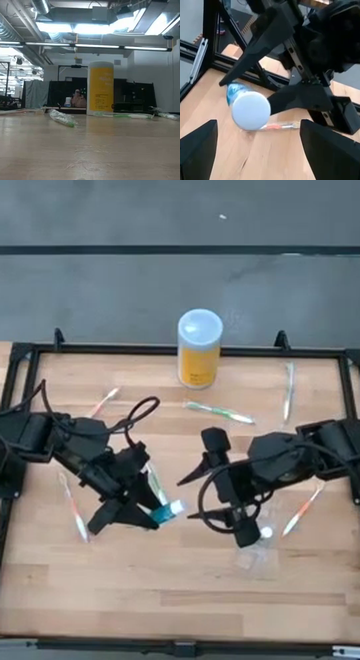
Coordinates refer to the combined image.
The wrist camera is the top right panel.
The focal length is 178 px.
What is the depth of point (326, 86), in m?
0.178
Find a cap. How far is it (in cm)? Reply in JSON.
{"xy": [252, 111], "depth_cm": 9.9}
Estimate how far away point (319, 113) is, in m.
0.209
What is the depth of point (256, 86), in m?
0.623
